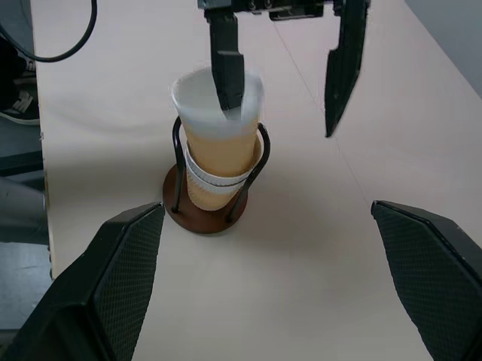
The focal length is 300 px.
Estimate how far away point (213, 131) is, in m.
0.223
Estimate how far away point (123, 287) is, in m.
0.068
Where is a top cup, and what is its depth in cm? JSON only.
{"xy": [221, 137], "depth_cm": 22.8}
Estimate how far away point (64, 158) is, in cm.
34.7
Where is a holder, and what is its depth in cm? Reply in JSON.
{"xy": [198, 221], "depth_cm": 34.4}
